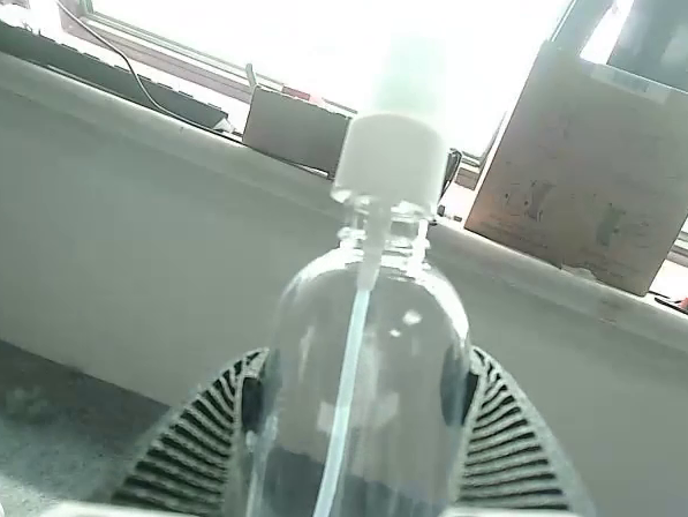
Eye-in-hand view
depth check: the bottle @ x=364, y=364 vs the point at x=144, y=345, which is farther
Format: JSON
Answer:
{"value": "point at x=144, y=345"}
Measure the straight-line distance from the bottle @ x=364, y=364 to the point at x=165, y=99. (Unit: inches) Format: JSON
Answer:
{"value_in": 18}
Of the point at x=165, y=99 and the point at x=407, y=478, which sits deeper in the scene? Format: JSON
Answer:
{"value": "point at x=165, y=99"}
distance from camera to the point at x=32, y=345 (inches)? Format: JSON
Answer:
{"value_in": 21}
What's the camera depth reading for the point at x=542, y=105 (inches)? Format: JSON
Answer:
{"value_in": 18}
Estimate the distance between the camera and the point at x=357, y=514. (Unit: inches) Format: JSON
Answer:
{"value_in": 5}
